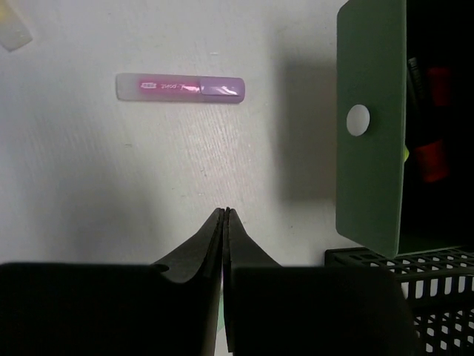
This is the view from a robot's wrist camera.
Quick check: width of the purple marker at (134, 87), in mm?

23 millimeters

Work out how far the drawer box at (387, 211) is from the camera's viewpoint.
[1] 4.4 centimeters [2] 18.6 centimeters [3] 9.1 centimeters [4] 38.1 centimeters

2

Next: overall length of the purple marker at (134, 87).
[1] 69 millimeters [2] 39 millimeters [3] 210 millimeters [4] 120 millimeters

4

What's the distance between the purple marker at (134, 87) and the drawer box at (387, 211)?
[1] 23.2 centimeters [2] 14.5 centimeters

1

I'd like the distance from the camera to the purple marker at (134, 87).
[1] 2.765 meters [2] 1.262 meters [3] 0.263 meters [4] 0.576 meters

3

